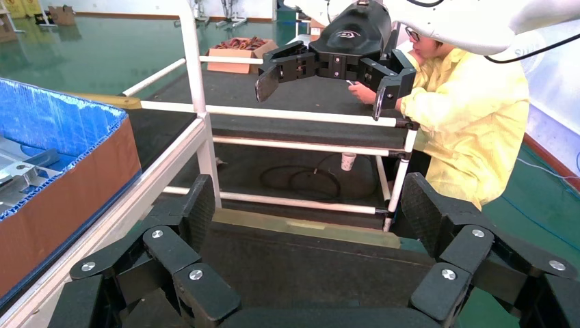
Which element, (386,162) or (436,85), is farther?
(386,162)

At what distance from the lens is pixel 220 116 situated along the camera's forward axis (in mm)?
1093

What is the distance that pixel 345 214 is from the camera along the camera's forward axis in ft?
4.04

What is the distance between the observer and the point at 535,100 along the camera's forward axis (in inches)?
95.72

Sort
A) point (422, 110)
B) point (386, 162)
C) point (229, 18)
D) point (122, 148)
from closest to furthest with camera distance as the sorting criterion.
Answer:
point (122, 148)
point (422, 110)
point (386, 162)
point (229, 18)

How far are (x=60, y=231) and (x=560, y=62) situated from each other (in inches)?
121.66

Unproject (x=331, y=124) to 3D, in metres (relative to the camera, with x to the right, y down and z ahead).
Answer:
(0.144, -0.154, 1.052)

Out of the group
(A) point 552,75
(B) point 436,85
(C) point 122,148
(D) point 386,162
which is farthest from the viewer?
(A) point 552,75

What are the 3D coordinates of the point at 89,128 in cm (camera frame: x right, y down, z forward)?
(-26.1, -5.0, 38.3)

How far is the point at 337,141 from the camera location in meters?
1.00

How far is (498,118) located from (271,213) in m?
0.91

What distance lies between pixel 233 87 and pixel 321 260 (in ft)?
3.42

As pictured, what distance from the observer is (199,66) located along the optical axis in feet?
1.80

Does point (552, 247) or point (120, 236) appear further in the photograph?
point (552, 247)

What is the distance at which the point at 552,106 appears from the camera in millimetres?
2257

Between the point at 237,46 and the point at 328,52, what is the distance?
1.52m

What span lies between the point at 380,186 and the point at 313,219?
1.289ft

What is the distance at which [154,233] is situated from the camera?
105 millimetres

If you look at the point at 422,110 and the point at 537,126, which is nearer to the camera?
the point at 422,110

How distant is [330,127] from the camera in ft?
3.40

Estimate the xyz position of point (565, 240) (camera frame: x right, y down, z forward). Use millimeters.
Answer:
(1446, 386, 1550)

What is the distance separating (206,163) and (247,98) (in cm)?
66.4

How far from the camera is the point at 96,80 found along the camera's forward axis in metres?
3.47
